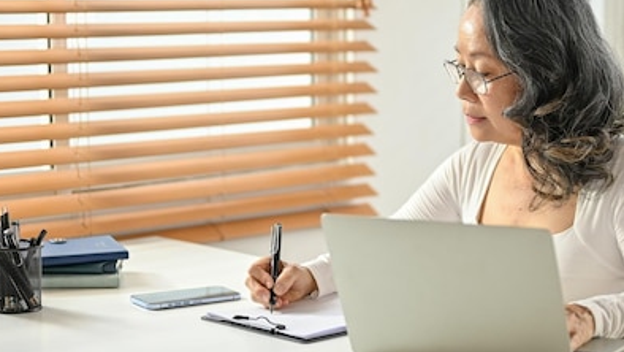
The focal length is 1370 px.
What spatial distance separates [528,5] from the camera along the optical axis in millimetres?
2261

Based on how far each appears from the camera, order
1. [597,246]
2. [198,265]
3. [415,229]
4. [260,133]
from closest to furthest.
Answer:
[415,229] → [597,246] → [198,265] → [260,133]

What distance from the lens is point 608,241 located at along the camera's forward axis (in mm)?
2186

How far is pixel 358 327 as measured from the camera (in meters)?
1.85

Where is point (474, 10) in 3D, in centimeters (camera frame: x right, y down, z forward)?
(27, -28, 231)

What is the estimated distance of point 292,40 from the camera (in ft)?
10.9

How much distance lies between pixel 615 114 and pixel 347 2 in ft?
3.83

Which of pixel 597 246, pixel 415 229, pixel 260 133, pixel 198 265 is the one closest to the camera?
pixel 415 229

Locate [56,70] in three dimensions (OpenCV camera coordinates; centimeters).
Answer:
(-53, -22, 285)

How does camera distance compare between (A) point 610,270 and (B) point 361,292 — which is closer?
(B) point 361,292

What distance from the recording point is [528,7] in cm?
226

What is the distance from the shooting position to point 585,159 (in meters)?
2.21

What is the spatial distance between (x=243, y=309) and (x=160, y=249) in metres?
0.65

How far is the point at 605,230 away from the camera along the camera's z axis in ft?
7.17

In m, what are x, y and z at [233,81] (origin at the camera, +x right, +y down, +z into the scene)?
(-0.18, -0.22, 3.21)

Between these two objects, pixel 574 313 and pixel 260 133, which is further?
pixel 260 133

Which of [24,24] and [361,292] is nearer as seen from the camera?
[361,292]

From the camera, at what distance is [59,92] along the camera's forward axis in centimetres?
286

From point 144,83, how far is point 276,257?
2.80ft

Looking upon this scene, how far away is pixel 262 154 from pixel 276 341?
1249 millimetres

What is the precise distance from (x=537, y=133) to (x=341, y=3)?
1.14 metres

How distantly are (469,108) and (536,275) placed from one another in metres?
0.69

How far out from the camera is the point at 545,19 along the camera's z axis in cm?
225
